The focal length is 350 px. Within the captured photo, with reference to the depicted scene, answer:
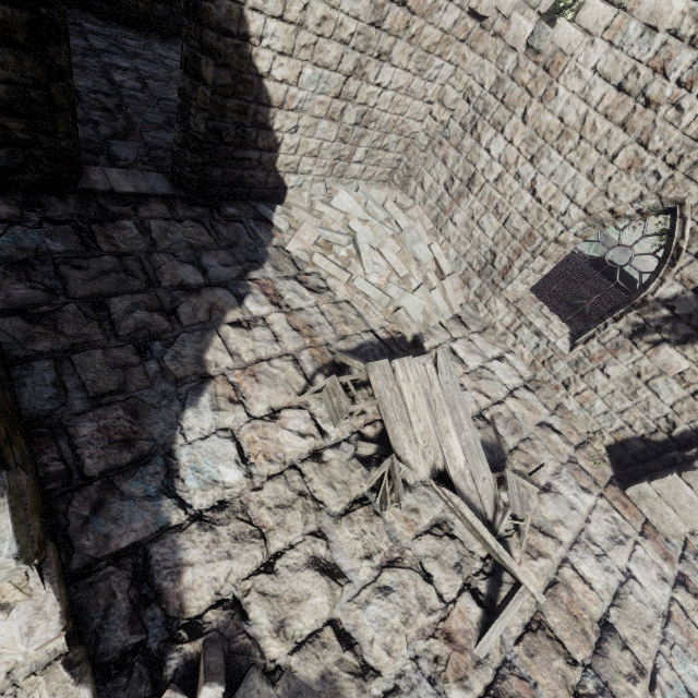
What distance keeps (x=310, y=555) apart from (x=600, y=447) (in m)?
7.02

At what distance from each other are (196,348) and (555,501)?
6.60 meters

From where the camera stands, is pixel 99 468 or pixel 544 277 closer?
pixel 99 468

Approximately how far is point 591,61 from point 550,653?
9.64 m

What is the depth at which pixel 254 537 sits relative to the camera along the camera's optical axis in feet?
13.1

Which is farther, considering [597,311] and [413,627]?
[597,311]

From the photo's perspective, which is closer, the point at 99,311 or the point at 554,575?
the point at 99,311

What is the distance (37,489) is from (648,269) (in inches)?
1492

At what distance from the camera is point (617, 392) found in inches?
290

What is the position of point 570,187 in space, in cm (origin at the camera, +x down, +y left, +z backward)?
(-330, -452, -711)

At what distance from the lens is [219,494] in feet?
13.5

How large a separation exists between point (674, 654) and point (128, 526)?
7896mm

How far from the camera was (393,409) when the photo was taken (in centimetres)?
518

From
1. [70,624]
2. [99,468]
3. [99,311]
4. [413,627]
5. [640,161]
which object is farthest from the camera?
[640,161]

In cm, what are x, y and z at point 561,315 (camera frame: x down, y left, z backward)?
(-122, -779, -1281)

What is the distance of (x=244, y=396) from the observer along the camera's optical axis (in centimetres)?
504

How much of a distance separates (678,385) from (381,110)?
829cm

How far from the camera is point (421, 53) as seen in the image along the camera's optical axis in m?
7.28

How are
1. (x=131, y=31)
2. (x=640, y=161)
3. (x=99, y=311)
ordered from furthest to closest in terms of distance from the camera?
(x=131, y=31), (x=640, y=161), (x=99, y=311)

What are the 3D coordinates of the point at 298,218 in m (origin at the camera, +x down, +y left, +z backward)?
(-2.96, 1.15, -7.92)

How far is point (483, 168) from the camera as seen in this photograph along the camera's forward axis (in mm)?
8305

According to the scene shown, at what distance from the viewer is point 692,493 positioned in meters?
6.21

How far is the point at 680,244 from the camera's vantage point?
6098mm
